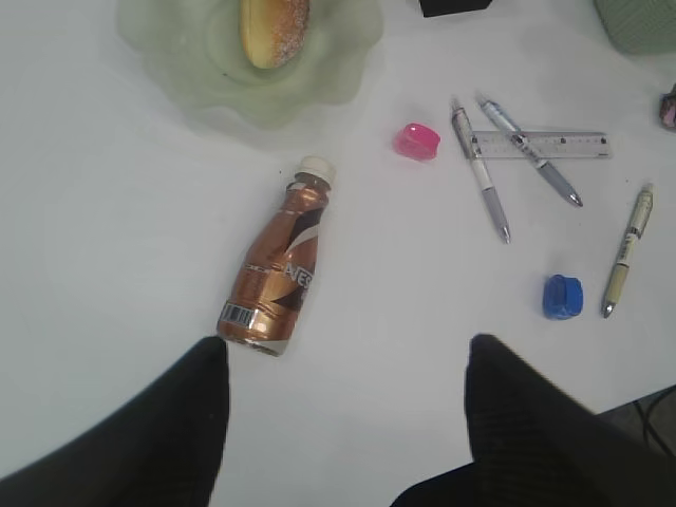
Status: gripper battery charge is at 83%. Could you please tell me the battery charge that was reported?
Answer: The reported gripper battery charge is 83%.
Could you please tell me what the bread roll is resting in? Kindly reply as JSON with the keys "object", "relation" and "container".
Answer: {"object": "bread roll", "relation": "in", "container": "pale green bowl with a wavy rim"}
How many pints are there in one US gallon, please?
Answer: Eight pints.
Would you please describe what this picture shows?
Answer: A white tabletop is seen from above with a brown bottle, a pale green dish of bread, several pens, a ruler and a few small colourful items, with dark gripper fingers at the bottom edge.
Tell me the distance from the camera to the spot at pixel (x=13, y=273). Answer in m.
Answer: 0.422 m.
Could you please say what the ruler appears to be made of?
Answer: The ruler appears to be made of clear plastic.
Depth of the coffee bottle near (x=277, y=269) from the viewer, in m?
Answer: 0.399 m.
